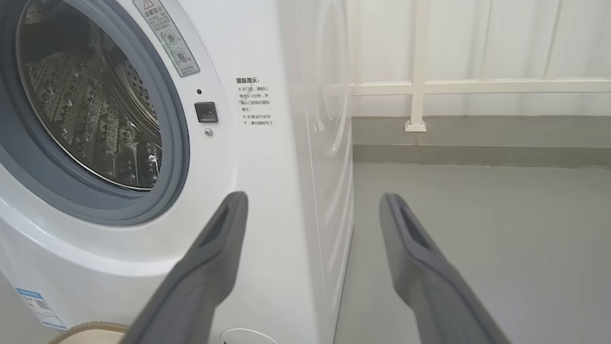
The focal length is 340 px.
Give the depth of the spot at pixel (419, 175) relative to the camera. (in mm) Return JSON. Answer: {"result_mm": 1081}
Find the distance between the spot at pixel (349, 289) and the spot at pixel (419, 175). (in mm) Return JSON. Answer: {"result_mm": 523}
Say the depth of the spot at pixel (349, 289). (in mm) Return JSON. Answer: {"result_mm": 708}
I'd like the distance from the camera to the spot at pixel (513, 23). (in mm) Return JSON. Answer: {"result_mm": 1029}
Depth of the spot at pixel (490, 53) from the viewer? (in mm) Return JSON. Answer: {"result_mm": 1074}
